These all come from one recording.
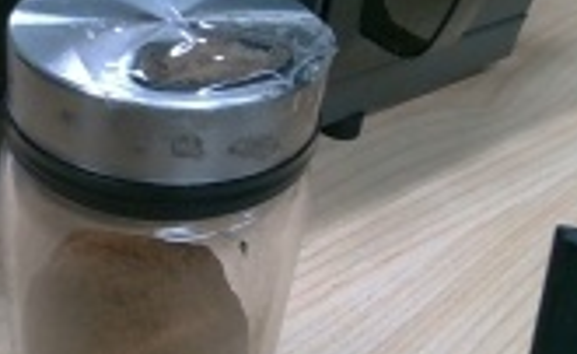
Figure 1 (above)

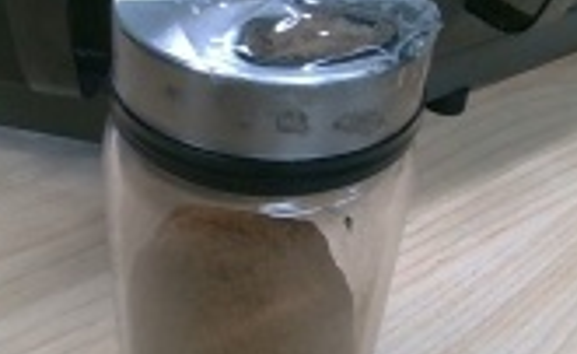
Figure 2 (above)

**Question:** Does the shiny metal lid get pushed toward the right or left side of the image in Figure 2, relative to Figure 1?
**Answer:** right

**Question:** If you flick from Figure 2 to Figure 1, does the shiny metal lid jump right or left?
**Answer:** left

